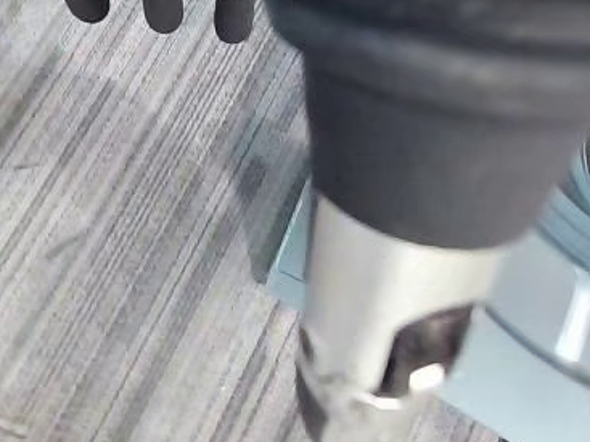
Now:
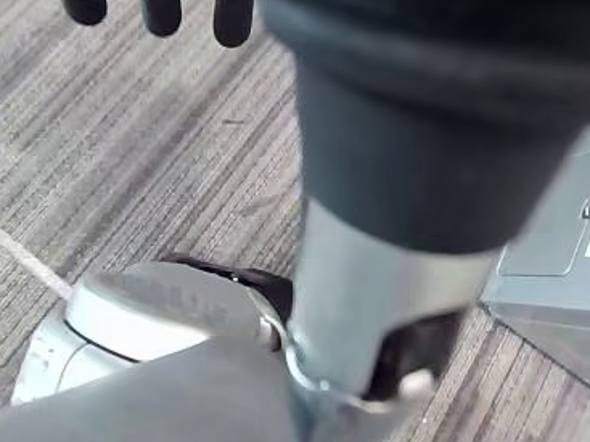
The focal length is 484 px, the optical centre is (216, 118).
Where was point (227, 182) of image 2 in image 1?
[27, 229]
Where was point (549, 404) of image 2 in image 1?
hidden
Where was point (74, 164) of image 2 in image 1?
out of view
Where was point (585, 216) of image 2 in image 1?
hidden
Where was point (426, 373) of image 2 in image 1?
on the gripper
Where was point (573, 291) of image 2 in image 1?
hidden
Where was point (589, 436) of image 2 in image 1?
hidden
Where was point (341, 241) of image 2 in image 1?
on the gripper
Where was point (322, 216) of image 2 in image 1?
on the gripper
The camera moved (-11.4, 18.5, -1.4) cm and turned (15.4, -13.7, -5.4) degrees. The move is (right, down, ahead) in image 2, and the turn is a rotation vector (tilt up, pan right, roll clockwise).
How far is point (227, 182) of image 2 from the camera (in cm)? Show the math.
Match in image 1: (27, 229)
Lens distortion: small
Corrected for the turn = (27, 229) rotated by (-15.4, 13.7, 5.4) degrees = (124, 352)
Parallax in y = 352 − 182 = 170 px
Pixels from centre = 352 − 118 = 234 px
Depth = (focal length × move down − pixels from centre × move ahead) ÷ parallax = (484 × 18.5 − 234 × (-1.4)) ÷ 170 = (8954 − (-327.6)) ÷ 170 = 9281.6 ÷ 170 = 54.6 cm
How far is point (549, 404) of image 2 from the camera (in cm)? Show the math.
Match in image 1: hidden, so can't triangulate
Depth by eye ≈ 51.9 cm
